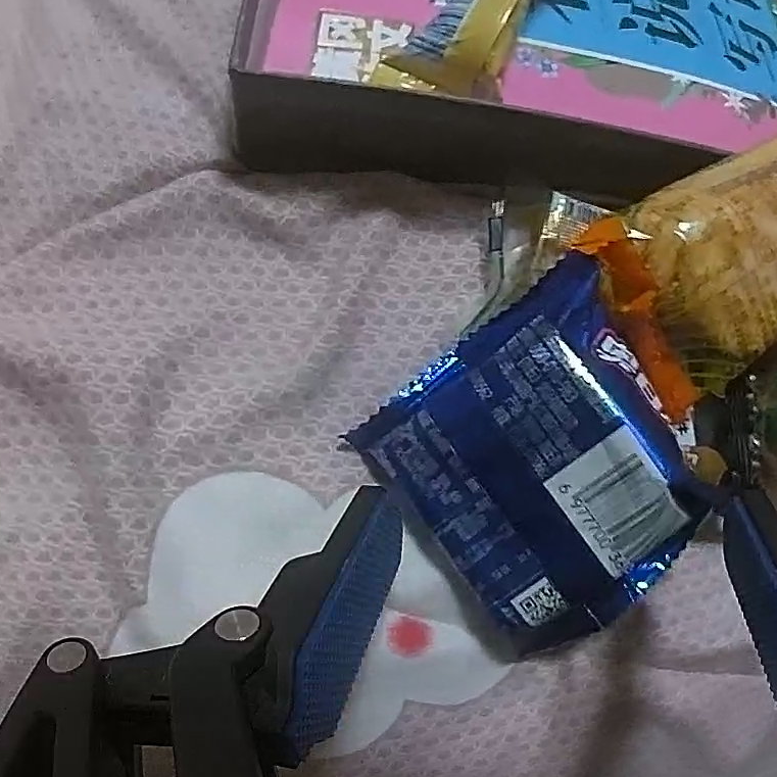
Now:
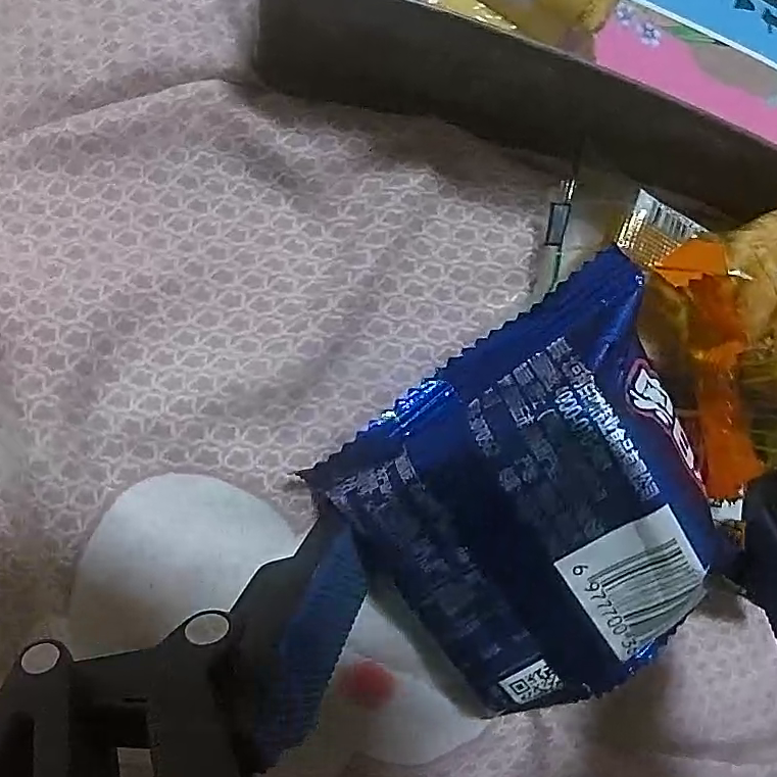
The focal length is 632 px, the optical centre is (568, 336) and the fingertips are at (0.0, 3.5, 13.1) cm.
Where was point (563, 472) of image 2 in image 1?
[542, 406]
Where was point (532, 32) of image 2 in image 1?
[448, 88]
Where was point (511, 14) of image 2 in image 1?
[429, 77]
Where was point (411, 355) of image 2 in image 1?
[398, 355]
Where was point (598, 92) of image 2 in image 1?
[512, 126]
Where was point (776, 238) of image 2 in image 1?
[665, 204]
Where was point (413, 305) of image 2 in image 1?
[392, 316]
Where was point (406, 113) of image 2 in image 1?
[362, 171]
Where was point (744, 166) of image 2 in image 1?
[647, 160]
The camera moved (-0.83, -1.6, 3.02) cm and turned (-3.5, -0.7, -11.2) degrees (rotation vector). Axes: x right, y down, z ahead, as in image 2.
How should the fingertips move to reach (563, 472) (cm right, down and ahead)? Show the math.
Match in image 1: (542, 406)
Lens distortion: small
Corrected for the turn = (542, 406) rotated by (3.5, 0.7, 11.2) degrees = (541, 362)
Shift in y = 362 - 472 = -110 px
Pixels from centre = 362 - 336 = 26 px
Depth = (focal length · move down - pixels from centre · move ahead) / shift = (632 · (-1.6) - 26 · 3.02) / (-110) = (-1011.2 - 78.52) / (-110) = -1089.72 / (-110) = 9.9 cm
Right of the camera = (x - centre x) · depth / focal length = (563 - 568) · 9.9 / 632 = -0.1 cm
Down from the camera = (y - centre y) · depth / focal length = (472 - 336) · 9.9 / 632 = 2.1 cm
From the fingertips = (right, down, depth) - fingertips = (-0.1, 2.1, 9.9) - (0.0, 3.5, 13.1) = (-0.1, -1.4, -3.2) cm
If I closed now, would that point be between the fingertips? no
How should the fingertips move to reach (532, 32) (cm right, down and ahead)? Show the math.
Match in image 1: (448, 88)
Lens distortion: too large to triangulate
Depth ≈ 12.6 cm
Right of the camera ≈ -0.8 cm
Down from the camera ≈ -6.6 cm
From the fingertips = (right, down, depth) - fingertips = (-0.8, -6.6, 12.6) - (0.0, 3.5, 13.1) = (-0.8, -10.1, -0.5) cm
If I closed now, would that point be between the fingertips? no
